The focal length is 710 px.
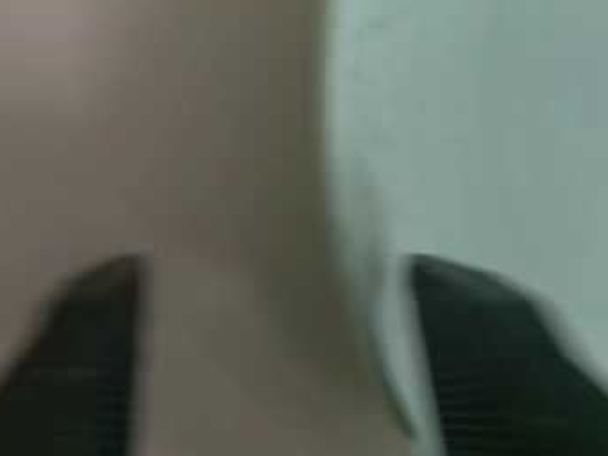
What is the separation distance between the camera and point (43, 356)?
0.073 meters

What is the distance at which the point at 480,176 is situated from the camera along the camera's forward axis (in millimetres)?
110

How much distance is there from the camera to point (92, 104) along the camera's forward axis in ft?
0.283

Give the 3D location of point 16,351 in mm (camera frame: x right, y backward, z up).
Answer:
(-36, -85, -16)

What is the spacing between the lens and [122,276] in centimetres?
9.2

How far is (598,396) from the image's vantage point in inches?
3.33

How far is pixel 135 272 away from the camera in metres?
0.094

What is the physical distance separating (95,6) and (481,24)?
0.174 feet

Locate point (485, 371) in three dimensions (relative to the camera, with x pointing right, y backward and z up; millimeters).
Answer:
(19, -79, -15)

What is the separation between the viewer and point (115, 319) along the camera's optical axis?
3.16 inches

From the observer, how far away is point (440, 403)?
83mm

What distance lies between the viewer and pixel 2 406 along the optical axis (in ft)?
0.219

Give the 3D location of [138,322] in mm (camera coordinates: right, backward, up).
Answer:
(-21, -88, -12)
